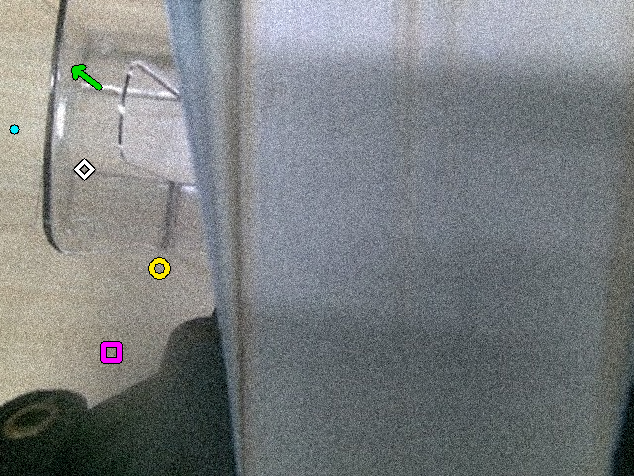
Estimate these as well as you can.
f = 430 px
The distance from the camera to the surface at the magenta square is 0.290 m.
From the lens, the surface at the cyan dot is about 0.293 m away.
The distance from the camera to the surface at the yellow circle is 0.288 m.
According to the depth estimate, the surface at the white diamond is 0.290 m from the camera.
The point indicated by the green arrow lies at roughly 0.289 m from the camera.
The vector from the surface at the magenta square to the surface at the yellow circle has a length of 0.066 m.
